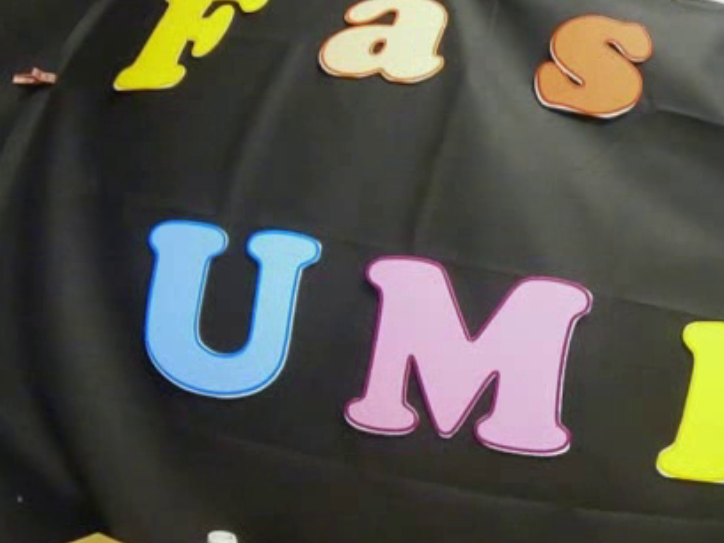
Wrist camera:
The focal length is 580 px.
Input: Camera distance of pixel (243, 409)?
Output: About 970mm
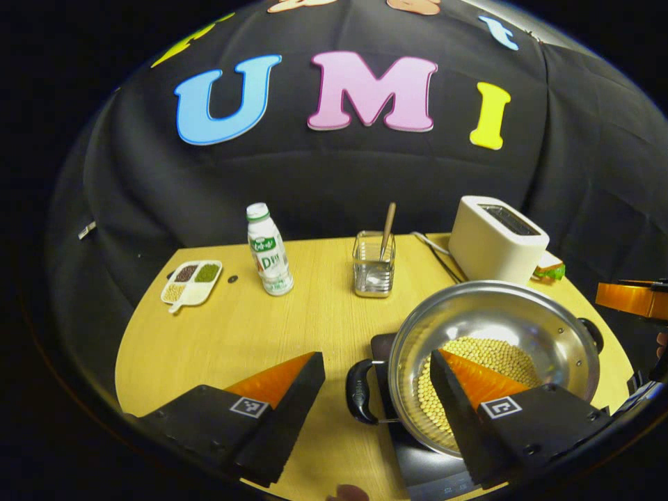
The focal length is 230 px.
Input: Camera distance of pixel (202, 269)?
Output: About 504mm
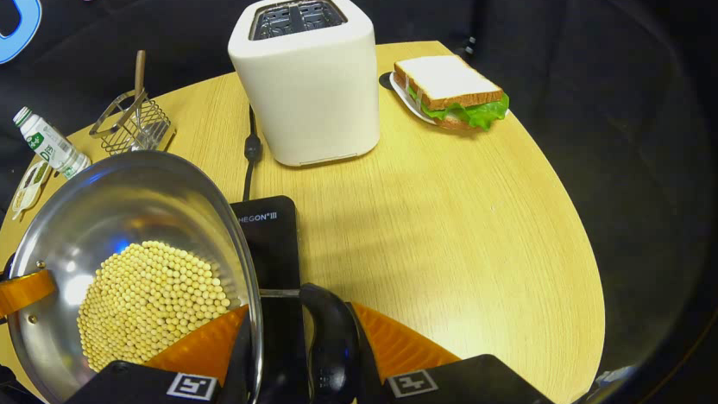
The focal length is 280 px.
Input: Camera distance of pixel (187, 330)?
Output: About 147mm
